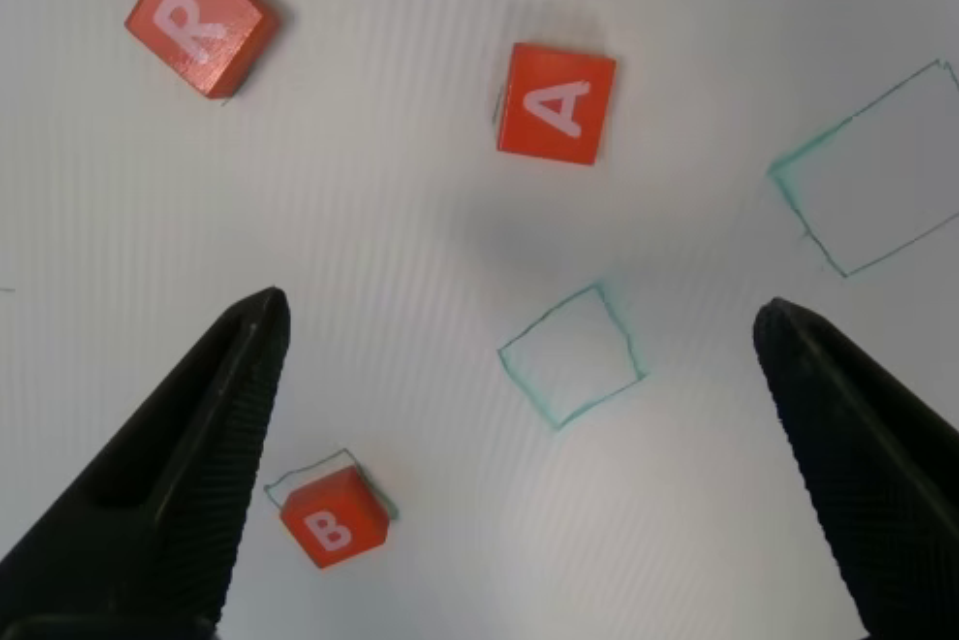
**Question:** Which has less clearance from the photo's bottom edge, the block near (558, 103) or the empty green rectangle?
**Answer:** The empty green rectangle

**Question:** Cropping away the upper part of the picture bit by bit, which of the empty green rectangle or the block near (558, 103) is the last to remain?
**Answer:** The empty green rectangle

